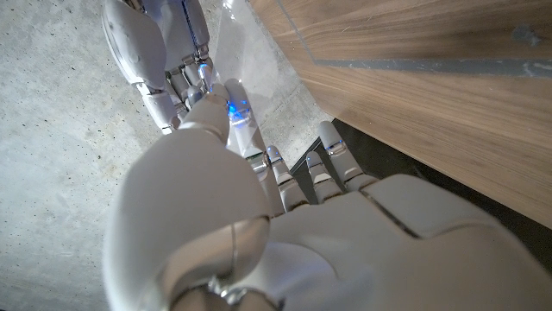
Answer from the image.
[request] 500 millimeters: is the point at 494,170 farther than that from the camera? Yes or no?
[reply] no
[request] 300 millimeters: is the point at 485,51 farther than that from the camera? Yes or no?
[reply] no
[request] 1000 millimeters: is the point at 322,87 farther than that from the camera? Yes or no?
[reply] no
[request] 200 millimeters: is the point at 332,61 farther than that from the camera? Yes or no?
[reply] yes
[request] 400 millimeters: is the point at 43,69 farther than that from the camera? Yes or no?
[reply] yes
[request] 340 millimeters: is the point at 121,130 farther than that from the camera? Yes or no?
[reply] yes
